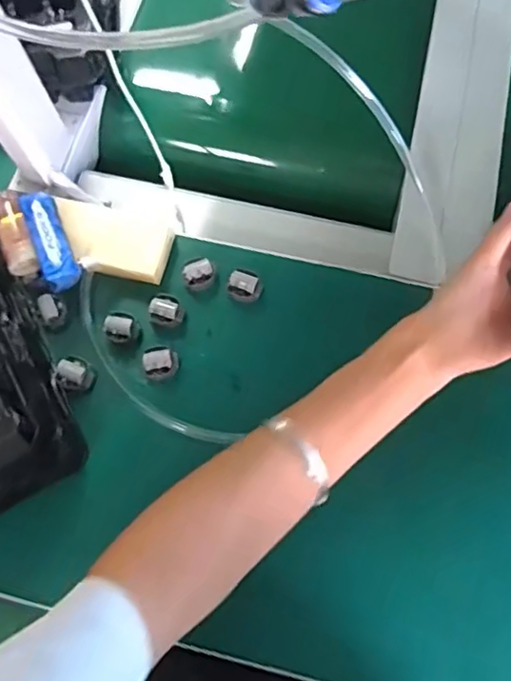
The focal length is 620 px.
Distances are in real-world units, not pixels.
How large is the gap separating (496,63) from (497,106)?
0.050 m

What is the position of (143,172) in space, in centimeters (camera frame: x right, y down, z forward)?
(-12.0, -18.1, 64.9)

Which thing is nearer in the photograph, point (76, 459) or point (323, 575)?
point (76, 459)

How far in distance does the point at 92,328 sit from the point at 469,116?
15.25 inches

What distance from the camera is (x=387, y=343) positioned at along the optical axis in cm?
42.9

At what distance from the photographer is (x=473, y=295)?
424 millimetres

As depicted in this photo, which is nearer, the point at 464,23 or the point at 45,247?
the point at 45,247

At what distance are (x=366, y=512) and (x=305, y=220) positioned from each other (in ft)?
0.888

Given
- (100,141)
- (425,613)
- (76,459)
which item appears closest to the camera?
(76,459)

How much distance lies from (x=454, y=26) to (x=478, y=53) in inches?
1.70

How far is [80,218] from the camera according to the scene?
1.787 feet

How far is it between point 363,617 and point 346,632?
0.061ft

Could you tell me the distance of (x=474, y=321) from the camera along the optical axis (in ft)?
1.405

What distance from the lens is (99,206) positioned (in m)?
0.558

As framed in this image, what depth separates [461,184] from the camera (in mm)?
537

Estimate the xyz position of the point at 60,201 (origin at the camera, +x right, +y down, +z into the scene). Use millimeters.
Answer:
(-173, -125, 542)

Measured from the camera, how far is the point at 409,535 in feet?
1.815

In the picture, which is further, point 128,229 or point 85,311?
point 128,229

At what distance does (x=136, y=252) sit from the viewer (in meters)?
0.553

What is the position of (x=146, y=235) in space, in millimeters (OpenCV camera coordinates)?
(-100, -98, 563)

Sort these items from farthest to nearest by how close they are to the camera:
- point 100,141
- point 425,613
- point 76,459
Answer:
point 100,141 > point 425,613 > point 76,459

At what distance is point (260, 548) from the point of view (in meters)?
0.391

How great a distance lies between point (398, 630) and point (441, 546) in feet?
0.249
